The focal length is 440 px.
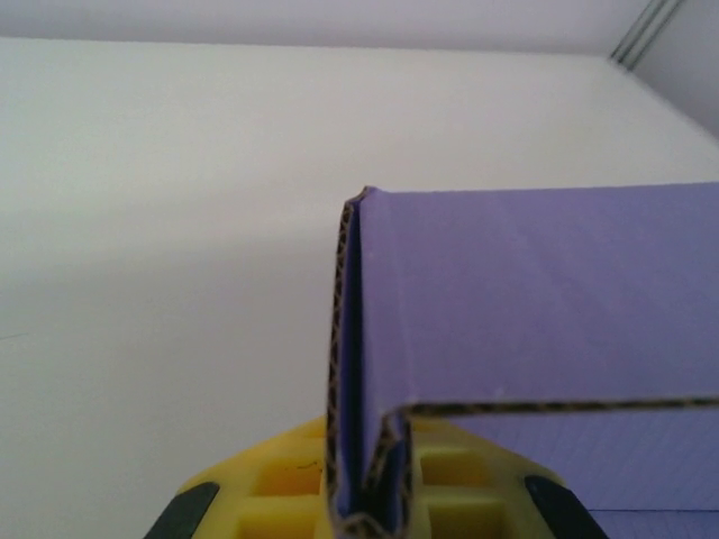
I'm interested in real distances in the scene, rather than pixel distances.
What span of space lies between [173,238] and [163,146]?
0.081 m

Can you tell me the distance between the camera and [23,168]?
24.8 centimetres

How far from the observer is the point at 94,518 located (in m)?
0.162

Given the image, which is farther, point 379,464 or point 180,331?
point 180,331

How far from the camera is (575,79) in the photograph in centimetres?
57.9

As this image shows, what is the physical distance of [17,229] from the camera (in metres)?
0.224

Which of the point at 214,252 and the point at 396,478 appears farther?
the point at 214,252

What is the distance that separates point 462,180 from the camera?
1.189 feet

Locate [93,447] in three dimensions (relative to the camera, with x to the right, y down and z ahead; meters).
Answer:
(-0.105, 0.071, 0.175)

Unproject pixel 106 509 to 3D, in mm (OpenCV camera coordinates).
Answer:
(-94, 90, 164)

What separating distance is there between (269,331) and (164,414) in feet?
0.205

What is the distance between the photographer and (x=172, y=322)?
0.217 meters

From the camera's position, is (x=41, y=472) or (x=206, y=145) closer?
(x=41, y=472)

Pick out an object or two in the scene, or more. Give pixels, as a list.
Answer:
- box (539, 303)

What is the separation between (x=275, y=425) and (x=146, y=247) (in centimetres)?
12.0

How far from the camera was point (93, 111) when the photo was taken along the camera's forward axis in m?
0.292

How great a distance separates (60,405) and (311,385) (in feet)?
0.352

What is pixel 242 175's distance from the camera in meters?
0.294
